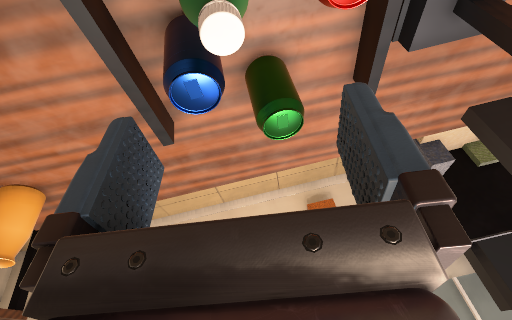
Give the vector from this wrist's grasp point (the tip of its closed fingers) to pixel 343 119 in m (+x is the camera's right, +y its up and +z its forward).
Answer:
(0.046, 0.004, -0.013)

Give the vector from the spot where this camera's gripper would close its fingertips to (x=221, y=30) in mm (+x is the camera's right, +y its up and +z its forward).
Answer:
(-15, 70, 40)

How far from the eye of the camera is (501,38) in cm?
27.6

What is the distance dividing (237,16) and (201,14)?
0.024 meters

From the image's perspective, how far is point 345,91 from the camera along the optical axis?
0.110 metres

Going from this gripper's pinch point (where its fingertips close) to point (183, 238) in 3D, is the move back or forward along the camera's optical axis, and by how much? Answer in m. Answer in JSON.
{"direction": "back", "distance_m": 0.063}

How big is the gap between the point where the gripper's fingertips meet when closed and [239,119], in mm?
363

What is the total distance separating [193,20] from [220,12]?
2.17 inches

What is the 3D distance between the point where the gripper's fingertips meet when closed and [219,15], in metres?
0.083

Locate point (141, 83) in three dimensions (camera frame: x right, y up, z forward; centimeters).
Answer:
(-15.4, 10.3, 35.5)

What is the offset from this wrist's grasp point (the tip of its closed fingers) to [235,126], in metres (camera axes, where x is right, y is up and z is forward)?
(-0.032, 0.050, 0.370)

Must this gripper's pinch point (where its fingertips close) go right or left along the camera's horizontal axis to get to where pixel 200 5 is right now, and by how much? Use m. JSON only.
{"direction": "left", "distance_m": 0.032}

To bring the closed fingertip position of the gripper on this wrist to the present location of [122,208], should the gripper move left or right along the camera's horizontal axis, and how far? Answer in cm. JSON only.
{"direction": "left", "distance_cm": 4.6}

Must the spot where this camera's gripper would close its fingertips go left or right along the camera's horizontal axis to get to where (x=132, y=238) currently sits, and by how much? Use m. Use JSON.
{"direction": "left", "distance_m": 0.026}

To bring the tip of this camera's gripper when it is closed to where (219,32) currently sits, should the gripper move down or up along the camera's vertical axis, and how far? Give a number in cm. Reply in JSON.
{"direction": "up", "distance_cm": 6.9}

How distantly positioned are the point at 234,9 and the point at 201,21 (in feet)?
0.077

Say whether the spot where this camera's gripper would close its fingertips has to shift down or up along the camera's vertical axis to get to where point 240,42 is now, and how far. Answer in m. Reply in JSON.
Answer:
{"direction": "up", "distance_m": 0.066}

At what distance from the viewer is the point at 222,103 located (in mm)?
450

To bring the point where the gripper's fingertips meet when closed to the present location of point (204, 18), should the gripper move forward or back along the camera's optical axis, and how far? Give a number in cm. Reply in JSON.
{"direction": "forward", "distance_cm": 3.4}

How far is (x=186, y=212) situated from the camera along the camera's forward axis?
7.605 feet
